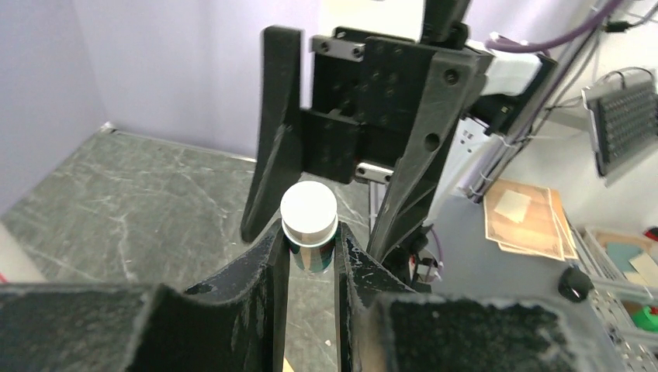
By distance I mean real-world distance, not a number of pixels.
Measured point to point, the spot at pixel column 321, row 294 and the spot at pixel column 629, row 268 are 1237 millimetres apart.
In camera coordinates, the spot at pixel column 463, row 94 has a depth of 163 millimetres.
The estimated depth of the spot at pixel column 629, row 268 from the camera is 1193 millimetres.
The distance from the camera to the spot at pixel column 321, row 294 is 630 millimetres.
